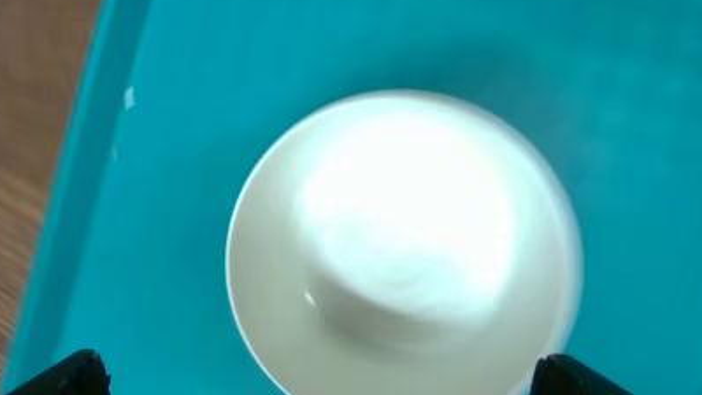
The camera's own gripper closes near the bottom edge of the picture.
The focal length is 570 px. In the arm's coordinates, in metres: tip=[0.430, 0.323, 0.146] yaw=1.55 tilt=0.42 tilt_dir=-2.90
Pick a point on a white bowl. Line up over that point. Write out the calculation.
White bowl: pixel (404, 255)
Spot straight below the gripper: (361, 250)
Offset right in the picture ≈ 0.018 m
Offset up in the picture ≈ -0.002 m
Picture right, in the arm's axes = (cos(yaw), sin(yaw)) = (cos(1.55), sin(1.55)) = (0.021, 1.000)
Picture up, in the arm's axes = (-sin(yaw), cos(yaw)) = (-1.000, 0.021)
Move = offset right × picture right + offset up × picture up = 0.018 × (0.021, 1.000) + (-0.002) × (-1.000, 0.021) = (0.002, 0.018) m
New position = tip + move = (0.430, 0.323) + (0.002, 0.018) = (0.432, 0.341) m
Length of the move = √(0.002² + 0.018²) = 0.018 m
Lined up to begin with (within 0.02 m)? 0.018 < 0.02, so yes
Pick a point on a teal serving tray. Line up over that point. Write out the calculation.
Teal serving tray: pixel (653, 25)
Spot straight below the gripper: (361, 250)
Offset right in the picture ≈ 0.117 m
Offset up in the picture ≈ 0.094 m
Picture right, in the arm's axes = (cos(yaw), sin(yaw)) = (cos(1.55), sin(1.55)) = (0.021, 1.000)
Picture up, in the arm's axes = (-sin(yaw), cos(yaw)) = (-1.000, 0.021)
Move = offset right × picture right + offset up × picture up = 0.117 × (0.021, 1.000) + 0.094 × (-1.000, 0.021) = (-0.092, 0.119) m
New position = tip + move = (0.430, 0.323) + (-0.092, 0.119) = (0.338, 0.442) m
Length of the move = √((-0.092)² + 0.119²) = 0.150 m
Lined up to begin with (within 0.02 m)? 0.150 ≥ 0.02, so no
